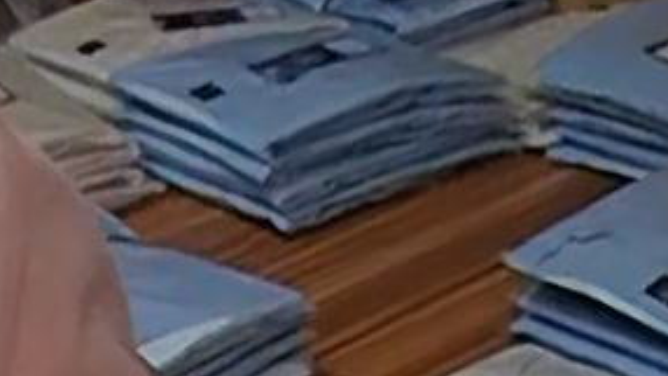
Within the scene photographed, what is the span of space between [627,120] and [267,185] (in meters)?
0.30

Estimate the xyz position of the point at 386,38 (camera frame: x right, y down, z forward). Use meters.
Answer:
(0.048, -0.136, 1.373)

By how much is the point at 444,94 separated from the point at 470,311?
0.822 ft

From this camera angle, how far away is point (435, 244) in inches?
43.75

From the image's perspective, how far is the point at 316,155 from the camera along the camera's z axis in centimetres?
114.0

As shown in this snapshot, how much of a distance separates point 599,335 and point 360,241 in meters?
0.25

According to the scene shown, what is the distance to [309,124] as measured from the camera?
115.2 cm

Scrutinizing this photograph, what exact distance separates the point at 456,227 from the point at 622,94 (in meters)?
0.20

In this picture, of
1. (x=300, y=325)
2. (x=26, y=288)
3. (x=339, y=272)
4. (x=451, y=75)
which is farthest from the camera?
(x=451, y=75)

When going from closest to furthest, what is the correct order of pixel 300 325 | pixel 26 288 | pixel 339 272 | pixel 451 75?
pixel 26 288 < pixel 300 325 < pixel 339 272 < pixel 451 75

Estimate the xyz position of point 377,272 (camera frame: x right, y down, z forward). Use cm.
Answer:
(3.1, 6.0, 108.6)

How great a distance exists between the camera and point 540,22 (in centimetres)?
144.1

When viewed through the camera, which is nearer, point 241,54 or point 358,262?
point 358,262

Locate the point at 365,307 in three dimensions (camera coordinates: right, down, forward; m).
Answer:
(0.022, 0.082, 1.049)

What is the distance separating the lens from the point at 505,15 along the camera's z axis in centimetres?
149.4

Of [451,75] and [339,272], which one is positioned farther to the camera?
[451,75]

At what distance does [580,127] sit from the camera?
4.095ft

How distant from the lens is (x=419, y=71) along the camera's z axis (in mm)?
1246

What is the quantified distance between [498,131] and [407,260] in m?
0.25

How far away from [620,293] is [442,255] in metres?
0.23

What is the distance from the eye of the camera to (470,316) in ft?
3.33

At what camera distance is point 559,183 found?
124.0 cm
